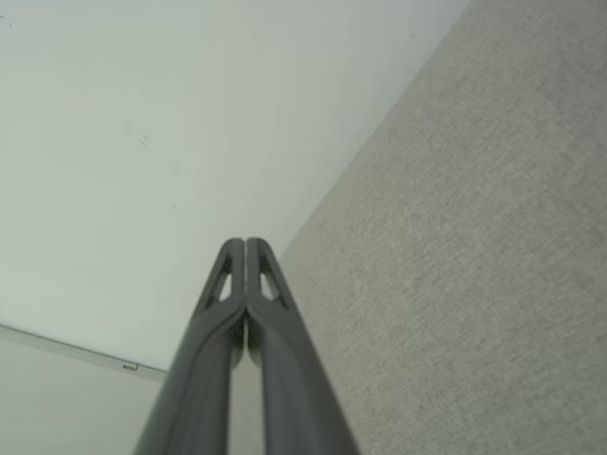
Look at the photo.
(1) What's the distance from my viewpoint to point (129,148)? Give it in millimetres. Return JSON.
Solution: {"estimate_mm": 602}
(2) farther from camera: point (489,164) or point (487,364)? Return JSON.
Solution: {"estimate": "point (489,164)"}
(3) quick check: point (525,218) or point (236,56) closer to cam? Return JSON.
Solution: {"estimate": "point (525,218)"}
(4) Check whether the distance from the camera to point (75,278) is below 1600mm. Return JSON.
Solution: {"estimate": true}
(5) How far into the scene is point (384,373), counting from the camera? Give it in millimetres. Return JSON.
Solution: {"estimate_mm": 252}
